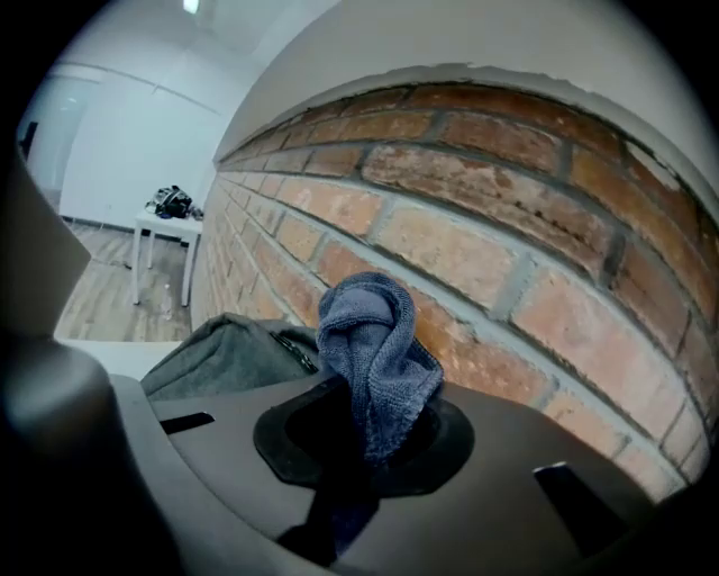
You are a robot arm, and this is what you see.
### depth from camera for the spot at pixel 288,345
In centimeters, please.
13.1 centimetres

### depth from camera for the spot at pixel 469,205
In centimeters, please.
10.8 centimetres

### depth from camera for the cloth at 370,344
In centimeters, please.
9.2 centimetres

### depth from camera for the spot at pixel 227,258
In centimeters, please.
41.2 centimetres

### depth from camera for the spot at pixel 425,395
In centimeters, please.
6.8 centimetres

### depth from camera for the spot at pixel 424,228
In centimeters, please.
12.6 centimetres

